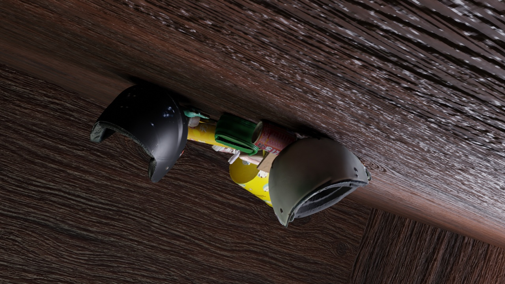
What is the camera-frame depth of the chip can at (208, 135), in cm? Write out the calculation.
Edges: (187, 137), (232, 147)
Physical span across the view: about 15.9 cm
Apparent span = sqrt((232 - 187)^2 + (147 - 137)^2) = 46 px
Focal length: about 360 px
Depth = focal length * physical span / apparent span = 360 * 15.9 / 46 = 124.4 cm
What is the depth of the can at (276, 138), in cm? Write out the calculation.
Edges: (257, 124), (296, 140)
Physical span across the view: about 10.2 cm
Apparent span = sqrt((296 - 257)^2 + (140 - 124)^2) = 42 px
Depth = focal length * physical span / apparent span = 360 * 10.2 / 42 = 87.4 cm
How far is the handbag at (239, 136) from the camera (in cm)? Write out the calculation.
Edges: (214, 133), (258, 148)
Physical span across the view: about 12.9 cm
Apparent span = sqrt((258 - 214)^2 + (148 - 133)^2) = 46 px
Depth = focal length * physical span / apparent span = 360 * 12.9 / 46 = 101.0 cm
